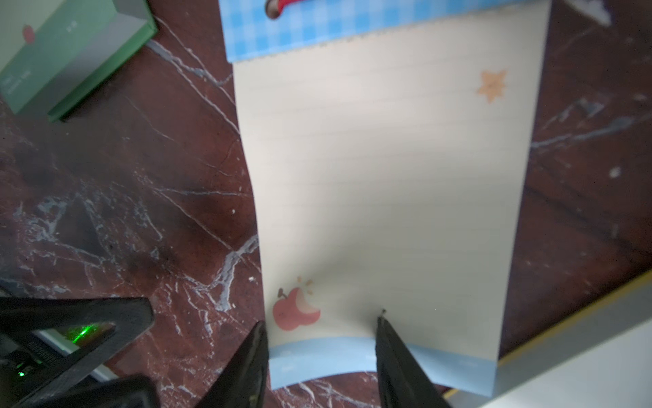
Query: gripper to the pale top page at pixel (385, 136) move?? left right up down fwd back
[inches]
Result: Expressed in the hand's own frame, the displacement to the pale top page at pixel (385, 136) is 0.9 inches to the right, 2.8 inches up and 0.8 inches forward.
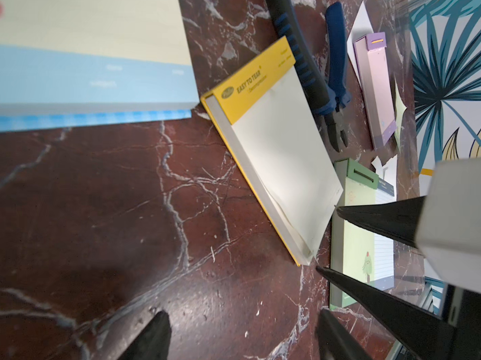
Query: gripper to the yellow header at pixel (239, 91) move?? left right up down fwd back
[inches]
Result: Expressed in the hand's own frame, the displacement to the yellow header at pixel (239, 91) is 0.1 inches to the left, 3.0 inches up and 3.4 inches forward.
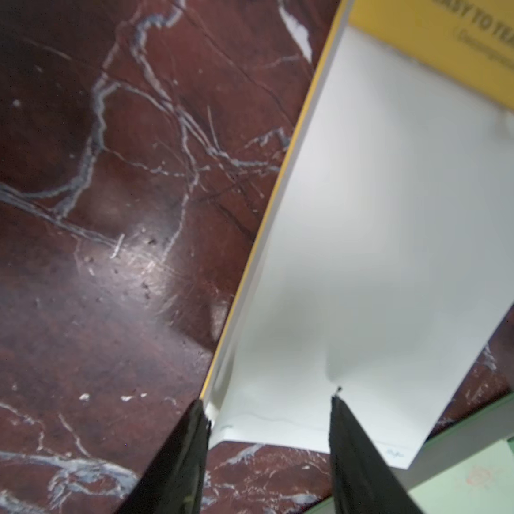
Query: gripper to the pale green page move?? left right up down fwd back
[inches]
Result: Expressed in the hand's own frame, the displacement to the pale green page is 3.9 inches to the right, 2.6 inches down and 0.6 inches forward.
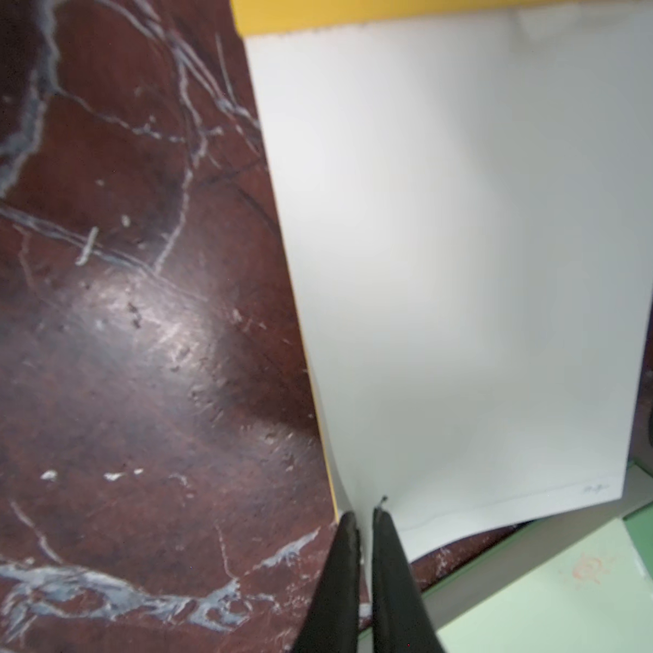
Query: gripper to the pale green page move?? left right up down fwd back
[inches]
Result: Expressed in the hand's own frame, the displacement to the pale green page is 3.2 inches to the right, 2.4 inches down and 0.6 inches forward.
